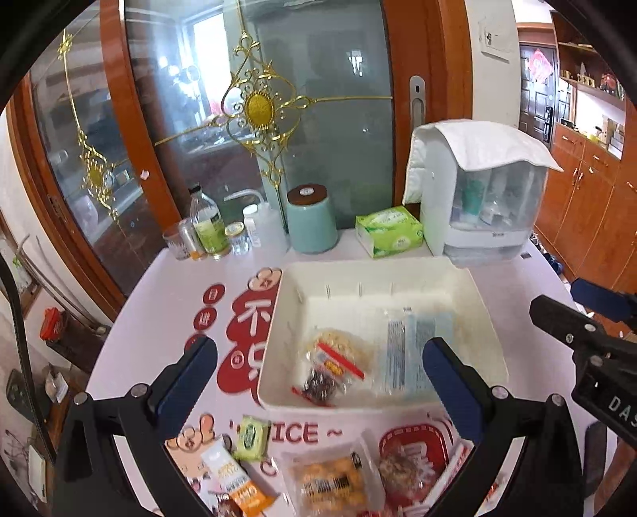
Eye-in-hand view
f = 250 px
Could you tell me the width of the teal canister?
4.0 inches.
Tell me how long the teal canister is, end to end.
6.2 inches.
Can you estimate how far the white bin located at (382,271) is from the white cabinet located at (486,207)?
9.6 inches.
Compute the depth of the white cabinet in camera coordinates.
14.7 inches.
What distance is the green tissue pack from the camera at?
19.2 inches.
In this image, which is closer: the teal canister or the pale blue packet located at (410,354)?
The pale blue packet.
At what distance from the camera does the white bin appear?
15.9 inches.
